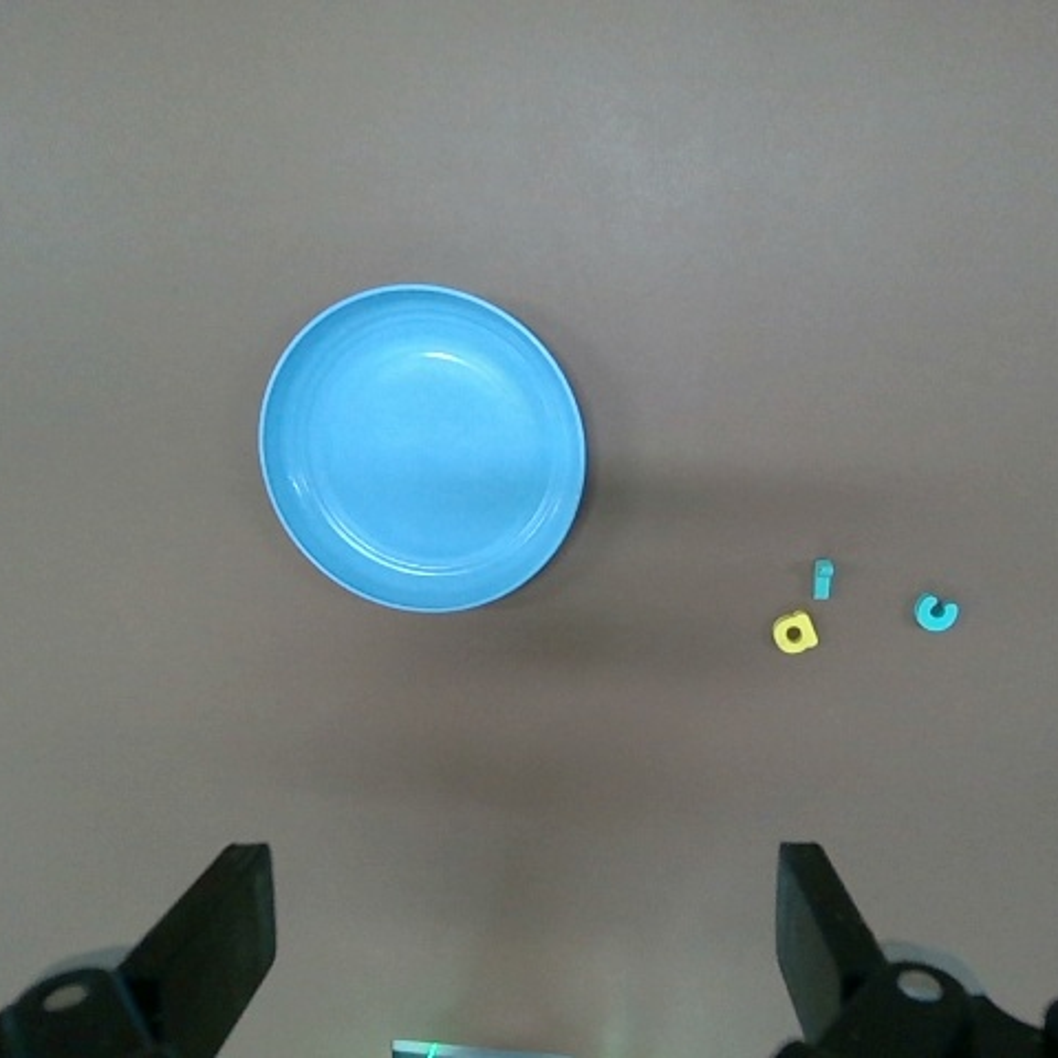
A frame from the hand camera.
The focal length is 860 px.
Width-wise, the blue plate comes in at 19.9cm.
